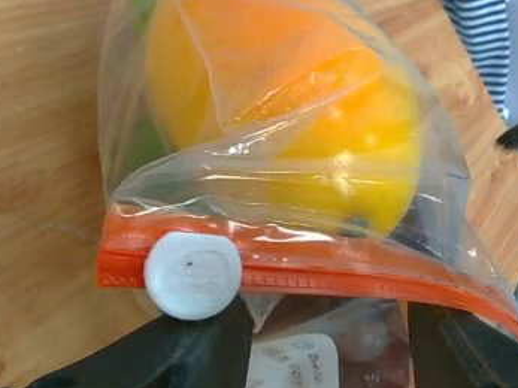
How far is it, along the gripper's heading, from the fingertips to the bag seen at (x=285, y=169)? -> About 8 millimetres along the axis.
